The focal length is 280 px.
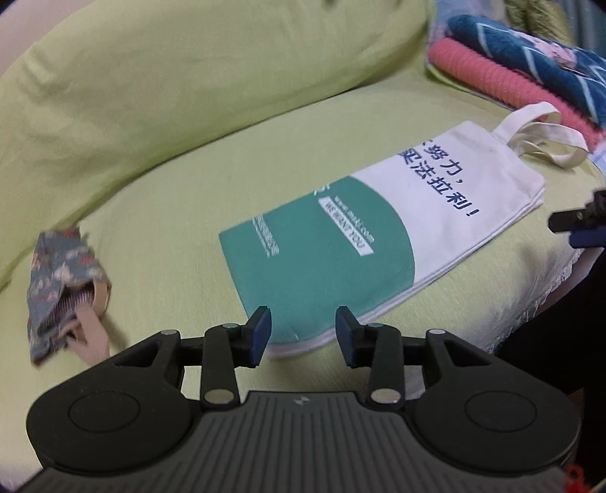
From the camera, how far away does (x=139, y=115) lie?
451mm

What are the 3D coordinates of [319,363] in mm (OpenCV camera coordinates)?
(11, 93, 214)

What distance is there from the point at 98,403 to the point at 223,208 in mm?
353

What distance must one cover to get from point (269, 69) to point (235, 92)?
8.3cm

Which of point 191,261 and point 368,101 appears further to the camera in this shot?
point 368,101

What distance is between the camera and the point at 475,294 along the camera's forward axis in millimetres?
226

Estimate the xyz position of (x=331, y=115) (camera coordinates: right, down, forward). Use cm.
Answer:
(5.0, -26.0, 50.8)

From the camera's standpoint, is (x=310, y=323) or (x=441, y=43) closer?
(x=310, y=323)

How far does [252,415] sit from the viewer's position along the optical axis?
0.06 m

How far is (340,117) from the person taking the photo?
19.43 inches

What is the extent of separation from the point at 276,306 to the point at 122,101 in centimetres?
51.5

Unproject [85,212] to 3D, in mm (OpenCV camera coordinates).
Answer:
(-523, -85, 517)

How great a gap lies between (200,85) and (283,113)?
0.19m

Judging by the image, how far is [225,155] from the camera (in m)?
0.49

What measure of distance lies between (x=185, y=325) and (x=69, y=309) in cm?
19.2

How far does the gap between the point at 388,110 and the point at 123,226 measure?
0.54m

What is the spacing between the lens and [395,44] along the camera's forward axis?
21.32 inches

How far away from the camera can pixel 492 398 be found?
52 mm

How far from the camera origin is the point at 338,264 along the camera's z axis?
25.3 centimetres

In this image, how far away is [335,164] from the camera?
38.2 centimetres

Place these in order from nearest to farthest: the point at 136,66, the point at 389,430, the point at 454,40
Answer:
the point at 389,430 < the point at 136,66 < the point at 454,40

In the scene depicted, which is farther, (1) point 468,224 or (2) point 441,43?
(2) point 441,43

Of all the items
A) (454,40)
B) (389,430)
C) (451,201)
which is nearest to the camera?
(389,430)
